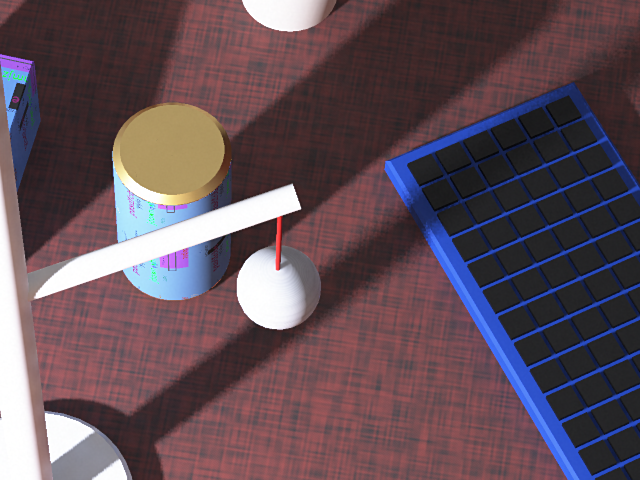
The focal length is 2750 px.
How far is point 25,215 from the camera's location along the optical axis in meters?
1.636

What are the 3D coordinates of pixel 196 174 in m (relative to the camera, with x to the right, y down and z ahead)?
(-0.068, -0.036, 1.513)

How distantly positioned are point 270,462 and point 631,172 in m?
0.286

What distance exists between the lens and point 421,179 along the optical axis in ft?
5.374

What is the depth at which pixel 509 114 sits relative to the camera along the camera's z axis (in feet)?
5.464

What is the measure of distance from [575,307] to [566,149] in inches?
4.21

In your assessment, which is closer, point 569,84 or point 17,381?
point 17,381

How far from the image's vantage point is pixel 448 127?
1676mm

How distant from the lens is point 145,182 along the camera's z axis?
1.509 m

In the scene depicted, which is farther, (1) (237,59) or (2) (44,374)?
(1) (237,59)

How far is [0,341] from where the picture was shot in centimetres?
134.0

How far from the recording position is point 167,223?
1.526 metres

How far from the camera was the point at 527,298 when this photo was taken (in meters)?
1.602

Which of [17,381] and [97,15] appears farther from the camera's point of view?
[97,15]

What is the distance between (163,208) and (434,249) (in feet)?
0.636

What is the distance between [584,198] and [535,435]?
152 millimetres

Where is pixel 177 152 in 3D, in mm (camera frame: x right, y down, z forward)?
(-79, -48, 1519)
